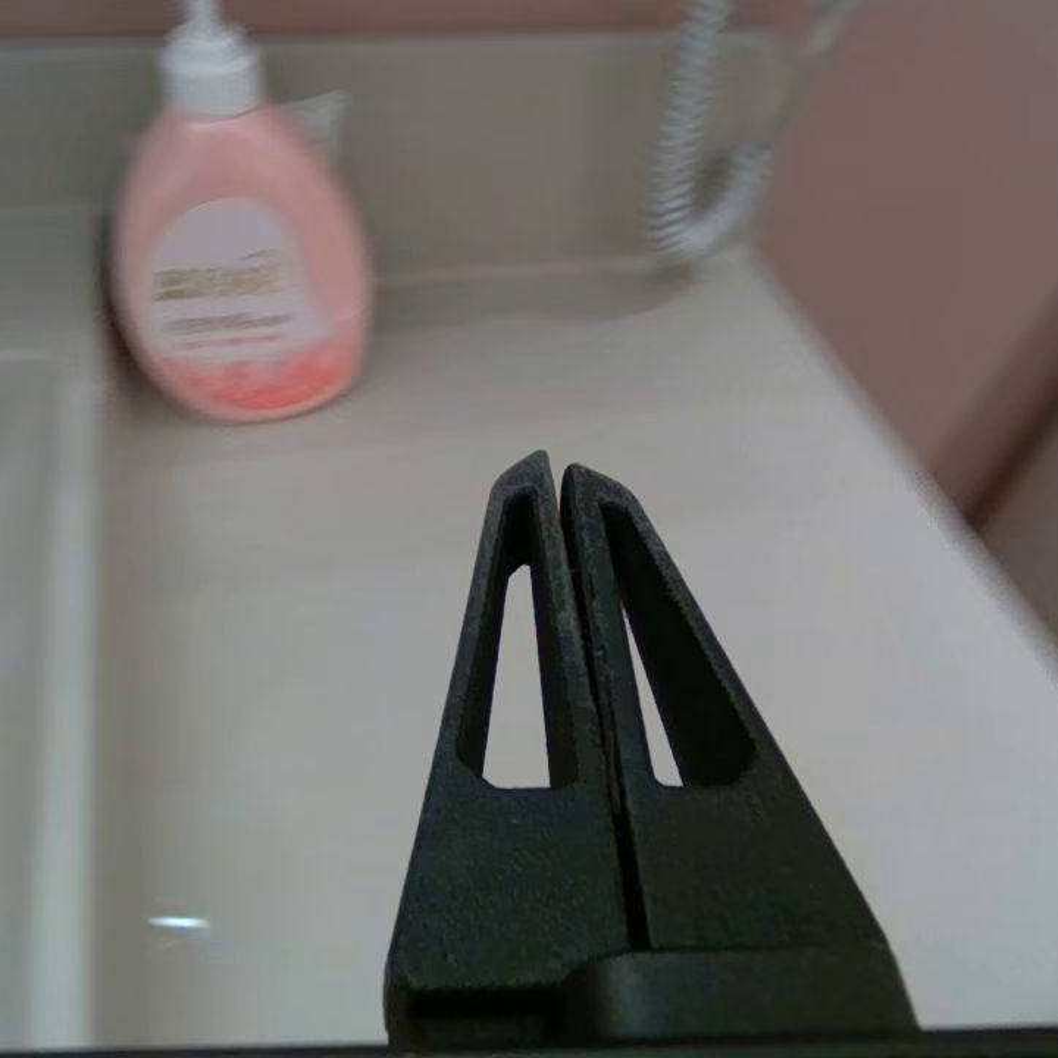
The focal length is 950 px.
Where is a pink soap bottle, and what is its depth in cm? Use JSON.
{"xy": [241, 257], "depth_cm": 39.3}
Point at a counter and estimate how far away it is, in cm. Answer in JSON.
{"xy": [462, 440], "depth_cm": 46.2}
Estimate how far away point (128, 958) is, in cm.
28.1
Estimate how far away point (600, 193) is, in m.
0.534
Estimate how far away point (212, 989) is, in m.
0.299
